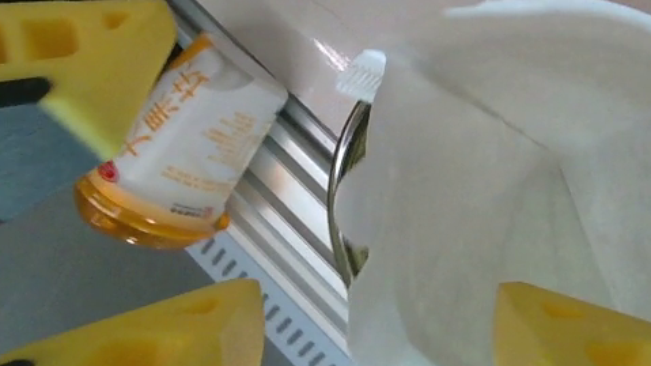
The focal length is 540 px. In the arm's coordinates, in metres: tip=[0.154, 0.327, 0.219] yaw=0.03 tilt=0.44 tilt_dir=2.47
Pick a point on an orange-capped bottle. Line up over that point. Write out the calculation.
Orange-capped bottle: pixel (161, 195)
Going straight down, the gripper lands at: (510, 109)
Gap right in the picture ≈ -0.170 m
Gap up in the picture ≈ -0.045 m
Picture right, in the arm's axes = (cos(yaw), sin(yaw)) = (cos(0.03), sin(0.03)) = (1.000, 0.030)
Picture up, in the arm's axes = (-sin(yaw), cos(yaw)) = (-0.030, 1.000)
Move = gap right × picture right + gap up × picture up = -0.170 × (1.000, 0.030) + (-0.045) × (-0.030, 1.000) = (-0.169, -0.050) m
New position = tip + move = (0.154, 0.327) + (-0.169, -0.050) = (-0.015, 0.277) m
Distance to move = √((-0.169)² + (-0.050)²) = 0.176 m
Lined up to begin with (within 0.02 m)? 0.176 ≥ 0.02, so no
